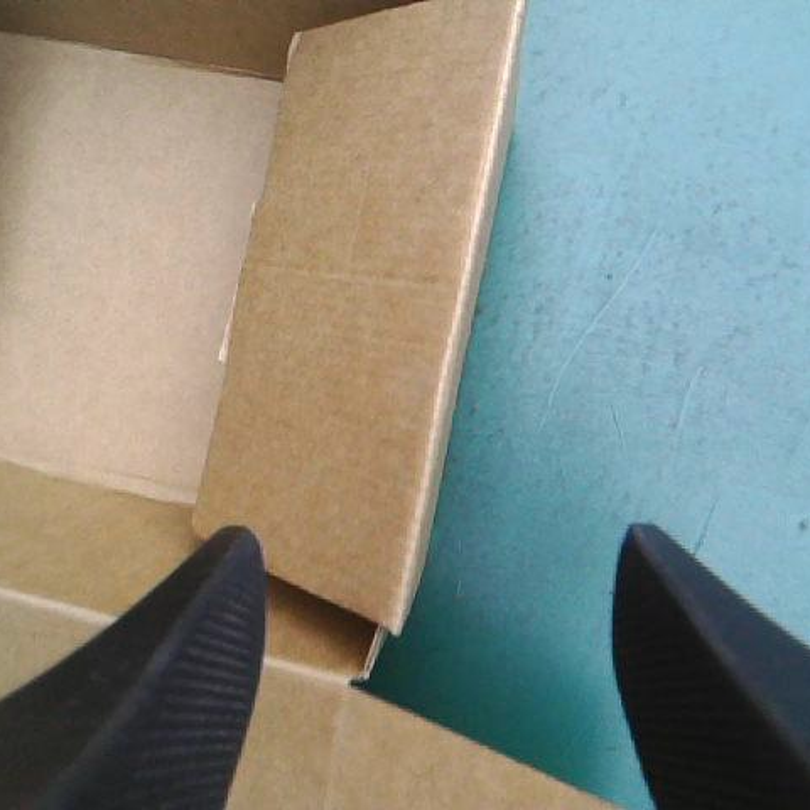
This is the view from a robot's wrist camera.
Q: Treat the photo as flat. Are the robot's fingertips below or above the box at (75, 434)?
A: Below.
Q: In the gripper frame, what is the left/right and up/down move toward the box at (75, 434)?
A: Left 0.142 m, down 0.071 m.
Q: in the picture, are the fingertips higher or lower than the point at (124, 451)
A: Lower.
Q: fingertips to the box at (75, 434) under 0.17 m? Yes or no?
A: No.
